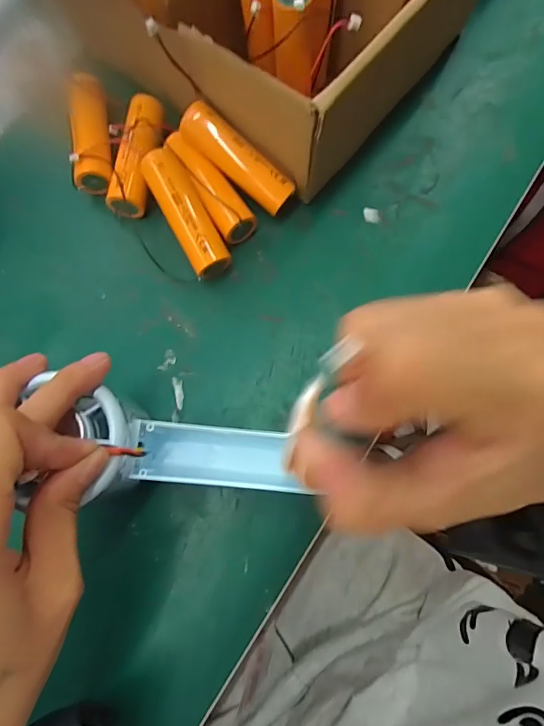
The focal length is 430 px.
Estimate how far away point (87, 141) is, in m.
0.250
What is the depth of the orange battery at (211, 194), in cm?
24.7
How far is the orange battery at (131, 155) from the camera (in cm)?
25.6
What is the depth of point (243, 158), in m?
0.238
